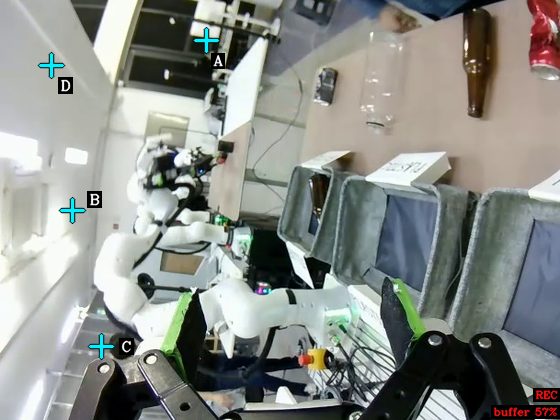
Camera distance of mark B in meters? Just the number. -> 3.81
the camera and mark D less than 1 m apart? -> no
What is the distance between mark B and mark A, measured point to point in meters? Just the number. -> 3.85
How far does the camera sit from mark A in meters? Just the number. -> 5.57
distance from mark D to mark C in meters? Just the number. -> 3.45
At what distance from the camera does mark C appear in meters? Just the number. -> 3.75
